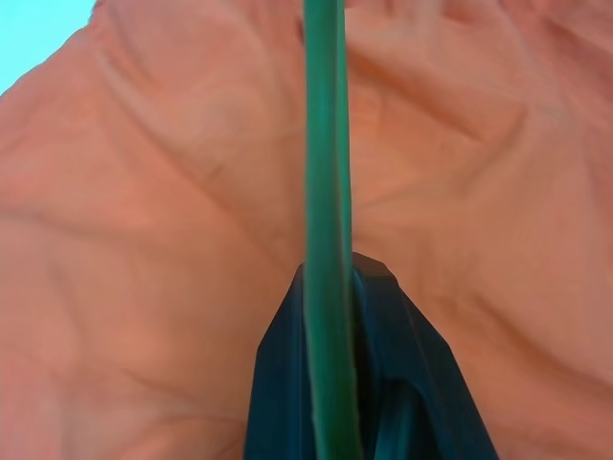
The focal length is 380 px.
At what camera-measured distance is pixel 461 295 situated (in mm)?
103

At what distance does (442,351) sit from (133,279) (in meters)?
0.104

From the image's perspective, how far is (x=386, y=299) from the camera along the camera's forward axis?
71mm

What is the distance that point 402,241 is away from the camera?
0.112 metres

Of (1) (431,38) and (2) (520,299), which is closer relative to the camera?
(2) (520,299)

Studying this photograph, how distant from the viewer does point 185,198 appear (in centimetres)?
14.1

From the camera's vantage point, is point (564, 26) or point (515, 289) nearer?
point (515, 289)

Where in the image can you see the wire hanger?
(329, 240)

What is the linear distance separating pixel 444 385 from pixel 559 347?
5.3 centimetres

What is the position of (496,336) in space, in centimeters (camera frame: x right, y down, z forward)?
(5.0, 2.8, 9.9)

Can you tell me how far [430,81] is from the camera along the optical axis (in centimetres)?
13.7

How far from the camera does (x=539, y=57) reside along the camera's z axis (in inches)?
5.78

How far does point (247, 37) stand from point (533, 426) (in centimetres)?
17.4

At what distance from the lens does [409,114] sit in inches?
5.37

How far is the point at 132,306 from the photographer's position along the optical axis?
12.4 cm

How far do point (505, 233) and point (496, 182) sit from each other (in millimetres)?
20

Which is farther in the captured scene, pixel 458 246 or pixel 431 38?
pixel 431 38

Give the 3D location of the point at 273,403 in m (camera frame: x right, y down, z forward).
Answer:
(-0.005, 0.027, 0.060)
